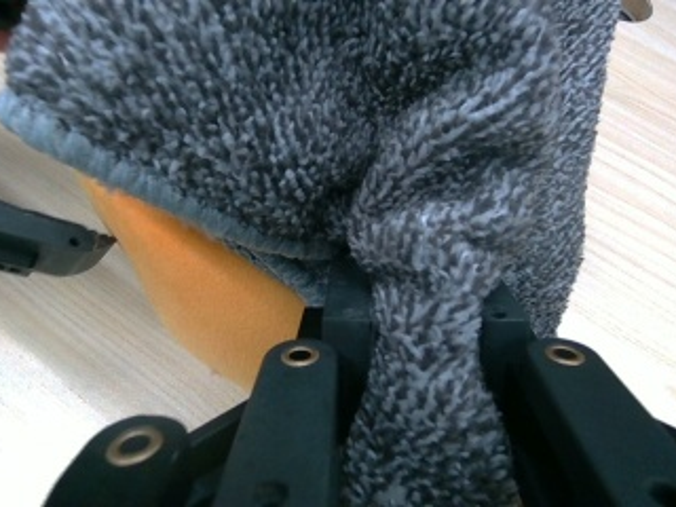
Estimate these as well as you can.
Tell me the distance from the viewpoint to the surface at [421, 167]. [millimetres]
Around 74mm.

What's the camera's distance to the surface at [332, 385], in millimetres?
The camera is 64mm from the surface at [332, 385].

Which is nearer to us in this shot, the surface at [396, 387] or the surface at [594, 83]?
The surface at [396, 387] is nearer the lens.

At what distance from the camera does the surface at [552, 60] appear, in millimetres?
Somewhere near 67mm.

